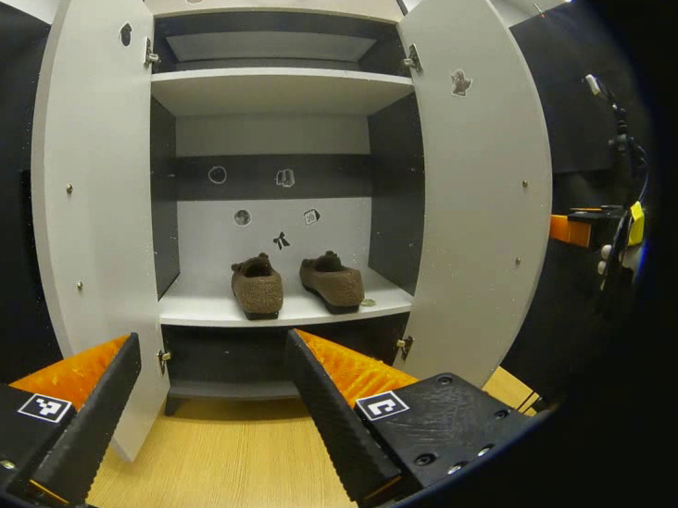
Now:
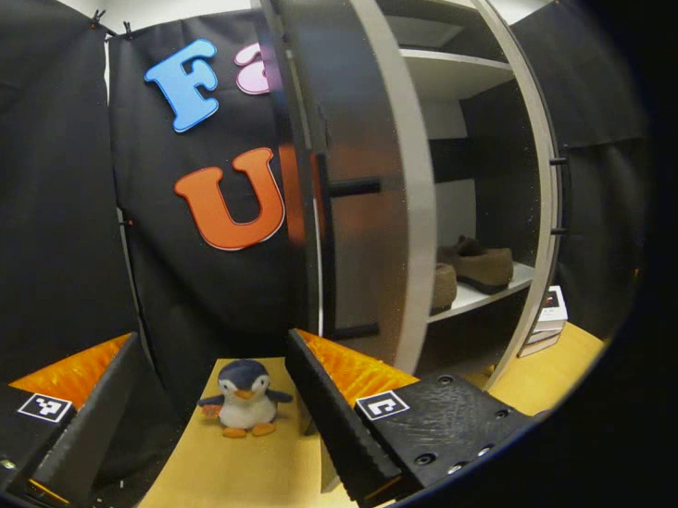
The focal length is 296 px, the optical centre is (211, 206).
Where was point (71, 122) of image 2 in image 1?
[18, 117]
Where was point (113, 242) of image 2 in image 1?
hidden
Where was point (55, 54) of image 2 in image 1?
[11, 57]
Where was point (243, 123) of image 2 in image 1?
hidden
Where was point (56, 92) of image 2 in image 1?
[8, 91]
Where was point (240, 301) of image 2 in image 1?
hidden
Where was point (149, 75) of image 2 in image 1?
hidden
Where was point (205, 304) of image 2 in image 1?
hidden
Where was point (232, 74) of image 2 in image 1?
hidden
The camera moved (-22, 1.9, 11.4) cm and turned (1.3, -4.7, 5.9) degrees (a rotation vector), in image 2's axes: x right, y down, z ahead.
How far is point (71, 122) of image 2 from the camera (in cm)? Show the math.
Match in image 1: (18, 117)
Lens distortion: too large to triangulate
Estimated depth ≈ 77.6 cm
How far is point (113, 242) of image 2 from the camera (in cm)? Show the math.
Match in image 1: hidden, so can't triangulate
Estimated depth ≈ 93.6 cm
